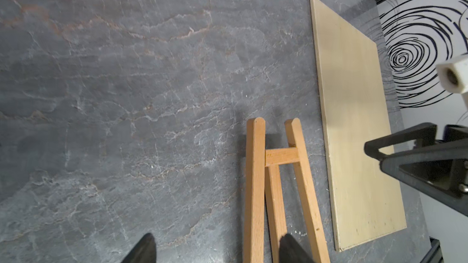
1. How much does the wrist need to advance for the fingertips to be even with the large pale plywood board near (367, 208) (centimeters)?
23.4
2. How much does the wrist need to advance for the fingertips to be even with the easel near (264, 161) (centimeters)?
13.8
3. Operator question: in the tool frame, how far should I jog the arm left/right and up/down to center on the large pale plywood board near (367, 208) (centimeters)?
right 28.9; down 24.2
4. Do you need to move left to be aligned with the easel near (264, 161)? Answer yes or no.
no
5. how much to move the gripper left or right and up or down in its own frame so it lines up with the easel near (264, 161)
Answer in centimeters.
right 5.2; down 6.3
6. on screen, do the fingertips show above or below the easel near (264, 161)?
below
